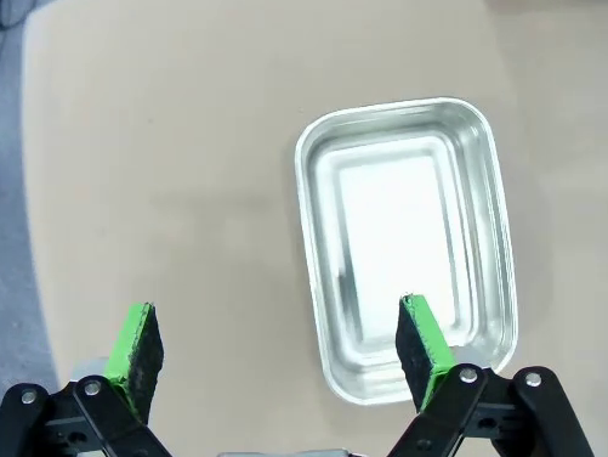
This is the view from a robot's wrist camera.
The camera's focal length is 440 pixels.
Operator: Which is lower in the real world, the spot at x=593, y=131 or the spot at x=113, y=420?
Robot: the spot at x=593, y=131
